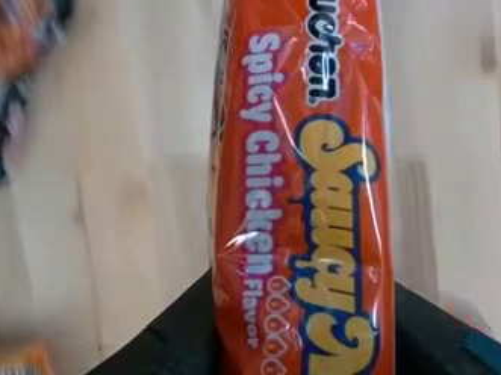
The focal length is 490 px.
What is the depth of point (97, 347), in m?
0.329
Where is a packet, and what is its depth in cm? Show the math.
Position in the image: (298, 179)
Endpoints: (212, 211), (387, 212)
Span in the image = sqrt((387 - 212)**2 + (212 - 211)**2) = 175 px
Actual span ~ 2.6 cm
Distance = focal length * actual span / span in the image = 490 * 2.6 / 175 = 7.3 cm
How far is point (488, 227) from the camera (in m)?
0.298
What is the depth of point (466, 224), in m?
0.298
